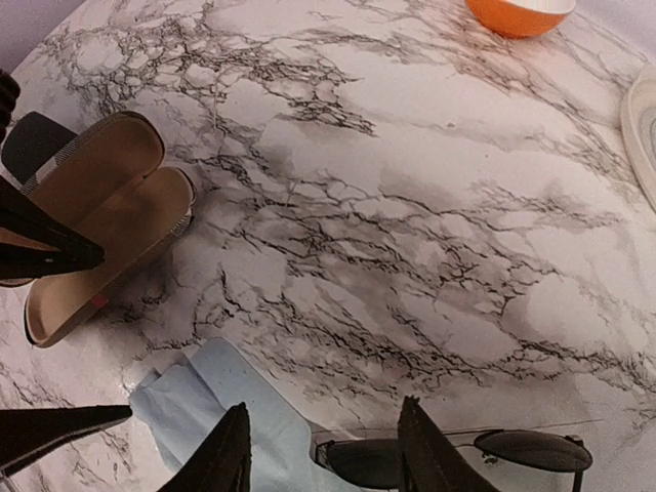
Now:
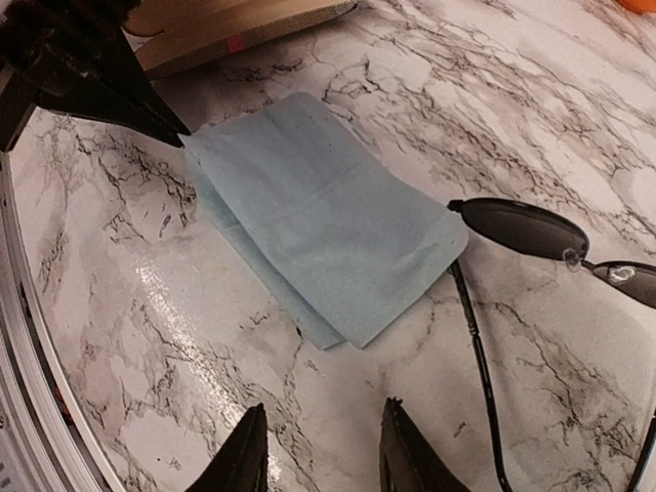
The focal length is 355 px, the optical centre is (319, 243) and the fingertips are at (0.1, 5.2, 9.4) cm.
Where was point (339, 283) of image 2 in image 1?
out of view
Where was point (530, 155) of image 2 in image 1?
[403, 335]
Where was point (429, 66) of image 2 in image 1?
[284, 259]
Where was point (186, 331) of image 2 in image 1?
out of view
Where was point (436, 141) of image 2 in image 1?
[304, 358]
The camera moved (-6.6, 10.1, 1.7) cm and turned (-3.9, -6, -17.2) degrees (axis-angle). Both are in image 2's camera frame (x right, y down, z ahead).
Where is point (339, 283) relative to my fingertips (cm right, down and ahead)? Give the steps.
Match in image 1: out of view, so can't triangulate
Depth ≈ 14.9 cm
Right of the camera = (x - centre x) × depth / focal length = (339 - 319) × 14.9 / 355 = 0.8 cm
Down from the camera = (y - centre y) × depth / focal length = (283 - 243) × 14.9 / 355 = 1.7 cm
Offset = (right, down, depth) - fingertips = (0.8, 1.7, 14.9) - (0.1, 5.2, 9.4) = (0.7, -3.5, 5.5) cm
If I closed now, would that point be between the fingertips? no
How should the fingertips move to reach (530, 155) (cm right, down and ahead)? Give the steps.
Match in image 1: (403, 335)
Lens distortion: too large to triangulate
Depth ≈ 16.8 cm
Right of the camera ≈ 11.6 cm
Down from the camera ≈ -4.9 cm
Offset = (right, down, depth) - fingertips = (11.6, -4.9, 16.8) - (0.1, 5.2, 9.4) = (11.5, -10.1, 7.4) cm
If I closed now, would that point be between the fingertips? no
